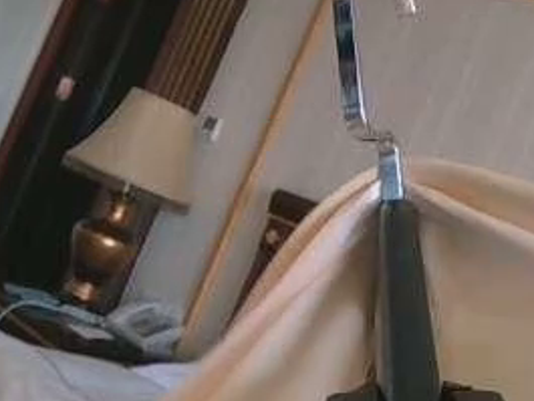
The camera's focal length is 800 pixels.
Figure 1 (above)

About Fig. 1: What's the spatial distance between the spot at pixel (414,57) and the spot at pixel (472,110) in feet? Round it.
1 foot
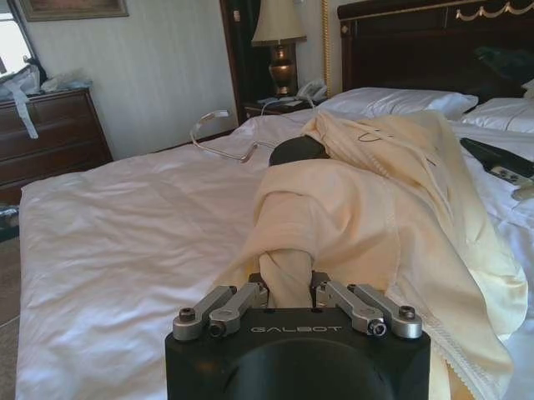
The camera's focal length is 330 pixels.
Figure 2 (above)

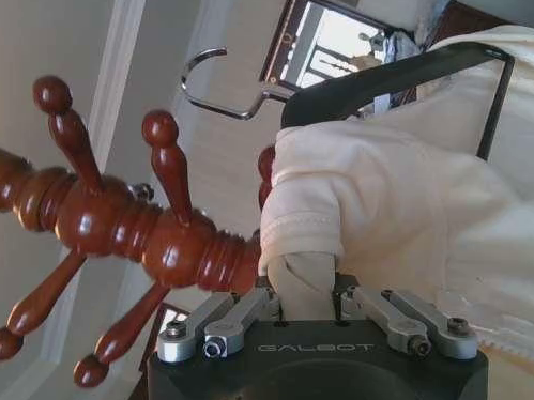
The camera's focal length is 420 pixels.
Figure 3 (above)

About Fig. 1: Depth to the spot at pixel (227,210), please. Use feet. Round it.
9 feet
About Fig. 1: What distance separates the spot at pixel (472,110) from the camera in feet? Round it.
7 feet
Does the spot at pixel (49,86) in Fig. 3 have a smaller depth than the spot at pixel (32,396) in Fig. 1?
Yes
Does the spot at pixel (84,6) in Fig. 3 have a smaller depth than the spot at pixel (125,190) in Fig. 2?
No
